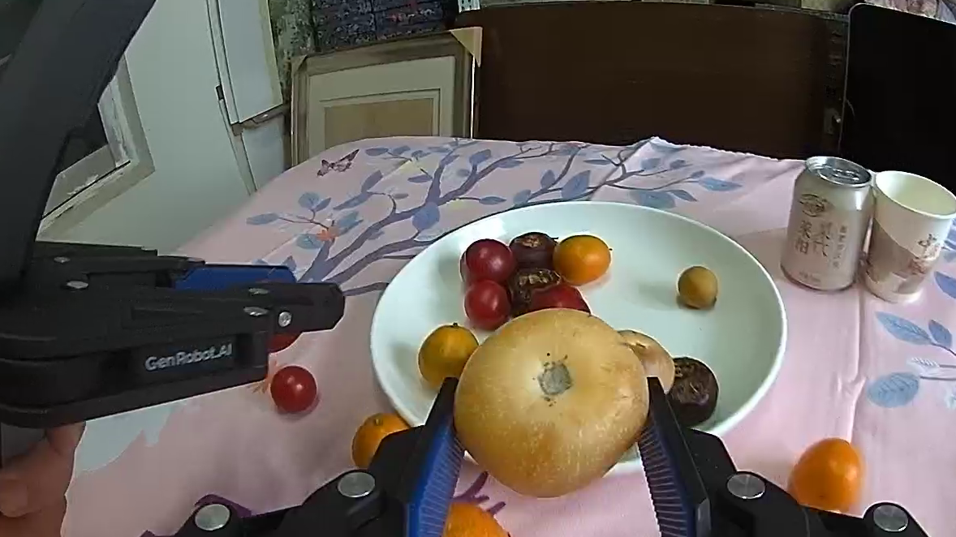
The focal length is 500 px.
Can I get the width of the pale yellow round fruit @ (552, 398)? About 42 mm.
i need the depth for the drink can @ (832, 208) About 312 mm.
